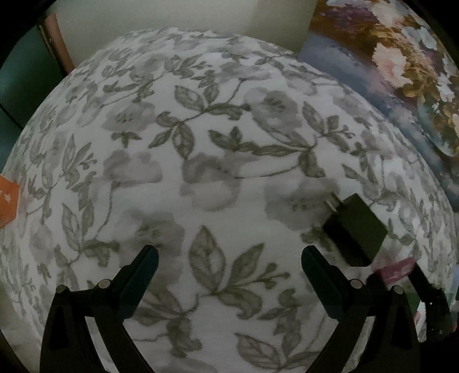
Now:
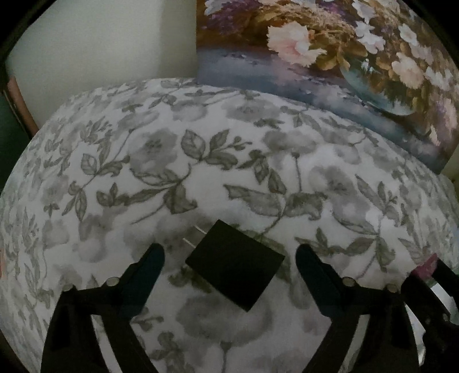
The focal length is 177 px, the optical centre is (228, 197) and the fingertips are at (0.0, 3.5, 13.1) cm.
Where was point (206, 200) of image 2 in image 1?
[332, 173]
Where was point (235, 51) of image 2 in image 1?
[343, 47]
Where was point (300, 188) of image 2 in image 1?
[384, 185]
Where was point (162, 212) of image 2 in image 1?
[297, 172]
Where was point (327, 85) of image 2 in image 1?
[403, 107]
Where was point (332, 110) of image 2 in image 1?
[400, 128]
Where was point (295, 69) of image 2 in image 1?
[385, 85]
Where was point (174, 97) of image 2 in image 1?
[280, 63]
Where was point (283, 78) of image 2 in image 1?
[374, 87]
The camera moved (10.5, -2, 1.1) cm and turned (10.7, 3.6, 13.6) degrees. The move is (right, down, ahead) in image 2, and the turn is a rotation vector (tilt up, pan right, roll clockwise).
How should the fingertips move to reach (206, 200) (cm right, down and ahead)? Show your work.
Match in image 1: (332, 173)
Lens distortion: too large to triangulate
Depth by eye ~ 14.9 cm
Right of the camera = (x - centre x) * depth / focal length = (206 - 228) * 14.9 / 177 = -1.9 cm
Down from the camera = (y - centre y) * depth / focal length = (200 - 197) * 14.9 / 177 = 0.3 cm
Offset = (right, down, depth) - fingertips = (-1.9, 0.3, 14.9) - (0.0, 3.5, 13.1) = (-1.9, -3.2, 1.8) cm
Would the fingertips close on that exact spot? no
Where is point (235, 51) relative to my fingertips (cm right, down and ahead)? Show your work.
Match in image 1: (343, 47)
Lens distortion: too large to triangulate
Depth by eye ~ 19.9 cm
Right of the camera ~ 1.1 cm
Down from the camera ~ -22.0 cm
Offset = (right, down, depth) - fingertips = (1.1, -22.0, 19.9) - (0.0, 3.5, 13.1) = (1.1, -25.5, 6.8) cm
Would the fingertips close on that exact spot? no
